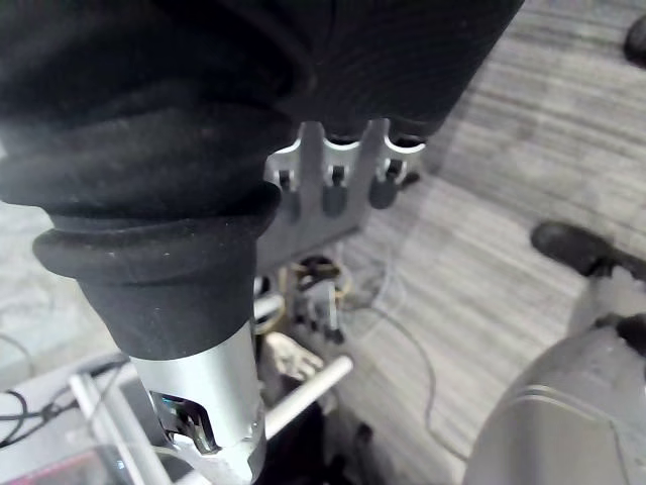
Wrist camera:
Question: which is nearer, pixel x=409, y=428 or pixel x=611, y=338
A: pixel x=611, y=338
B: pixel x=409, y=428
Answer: A

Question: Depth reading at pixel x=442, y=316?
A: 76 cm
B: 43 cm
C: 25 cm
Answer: A

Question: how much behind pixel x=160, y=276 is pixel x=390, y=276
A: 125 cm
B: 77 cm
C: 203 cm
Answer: B

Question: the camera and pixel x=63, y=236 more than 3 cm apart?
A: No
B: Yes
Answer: B

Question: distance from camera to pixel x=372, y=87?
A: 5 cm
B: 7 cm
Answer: B

